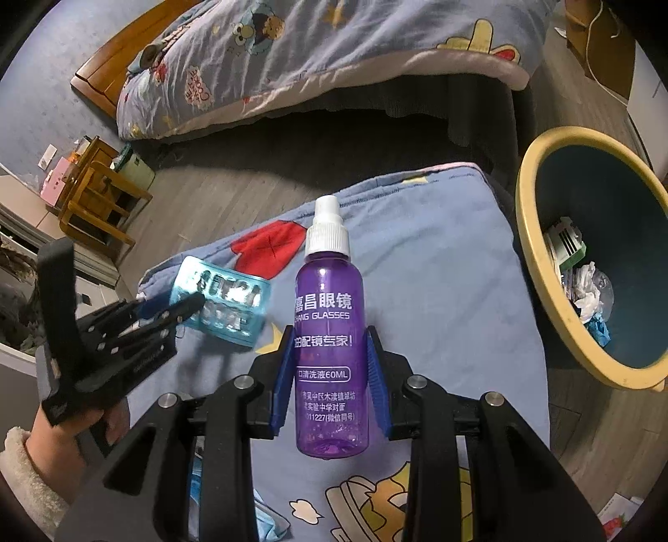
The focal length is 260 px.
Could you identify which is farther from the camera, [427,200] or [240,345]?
[240,345]

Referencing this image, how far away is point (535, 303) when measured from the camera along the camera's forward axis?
147 millimetres

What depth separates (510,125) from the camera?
0.882ft

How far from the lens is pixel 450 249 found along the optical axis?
0.615ft

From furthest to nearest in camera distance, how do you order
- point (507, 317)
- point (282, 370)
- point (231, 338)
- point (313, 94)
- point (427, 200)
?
point (313, 94) > point (231, 338) > point (427, 200) > point (507, 317) > point (282, 370)

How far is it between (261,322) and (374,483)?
0.580 ft

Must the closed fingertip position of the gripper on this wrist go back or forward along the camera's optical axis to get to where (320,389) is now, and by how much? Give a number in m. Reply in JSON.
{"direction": "back", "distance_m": 0.036}

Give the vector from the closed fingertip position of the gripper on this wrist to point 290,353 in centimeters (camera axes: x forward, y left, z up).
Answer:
(-3.1, 1.7, 0.4)

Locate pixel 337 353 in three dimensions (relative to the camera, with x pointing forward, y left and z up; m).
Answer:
(0.097, -0.003, -0.031)

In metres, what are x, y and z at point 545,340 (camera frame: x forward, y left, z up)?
(0.137, -0.160, -0.050)

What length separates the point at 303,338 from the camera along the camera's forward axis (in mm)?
103

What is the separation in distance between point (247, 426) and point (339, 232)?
0.302 ft

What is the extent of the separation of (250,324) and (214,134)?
112.9 centimetres

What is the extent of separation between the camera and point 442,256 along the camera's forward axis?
189mm

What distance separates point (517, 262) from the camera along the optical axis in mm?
161

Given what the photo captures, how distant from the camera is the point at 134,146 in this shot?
1.103 metres

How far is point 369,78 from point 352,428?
1.217 ft

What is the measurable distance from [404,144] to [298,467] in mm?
639

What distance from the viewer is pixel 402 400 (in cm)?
7.0

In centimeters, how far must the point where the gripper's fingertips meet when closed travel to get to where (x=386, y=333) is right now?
7.3

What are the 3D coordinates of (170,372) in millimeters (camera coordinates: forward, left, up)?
(264, 204, -127)

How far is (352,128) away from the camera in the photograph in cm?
62.9

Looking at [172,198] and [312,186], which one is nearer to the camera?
[312,186]

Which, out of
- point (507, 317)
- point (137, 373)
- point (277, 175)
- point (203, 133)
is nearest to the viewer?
point (137, 373)

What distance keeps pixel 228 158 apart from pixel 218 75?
0.397 metres

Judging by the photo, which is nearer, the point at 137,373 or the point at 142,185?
the point at 137,373

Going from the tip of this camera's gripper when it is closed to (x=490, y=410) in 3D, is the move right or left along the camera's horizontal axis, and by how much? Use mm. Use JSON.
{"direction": "right", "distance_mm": 47}
